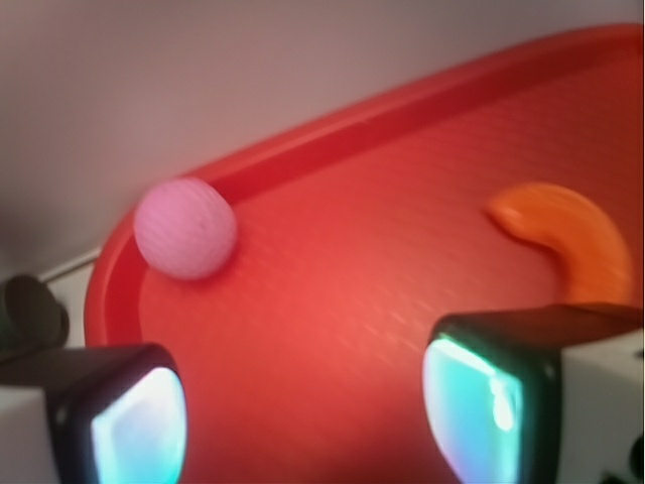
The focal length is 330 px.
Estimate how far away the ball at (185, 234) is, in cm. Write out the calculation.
Real span: about 4.3 cm
Edges: (185, 177), (185, 279)
Span in pixels = 279 - 177 = 102 px
Distance = focal length * real span / span in pixels = 330 * 4.3 / 102 = 13.9 cm
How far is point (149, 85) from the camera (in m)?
0.128
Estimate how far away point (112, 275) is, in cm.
15.0
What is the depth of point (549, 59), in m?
0.157
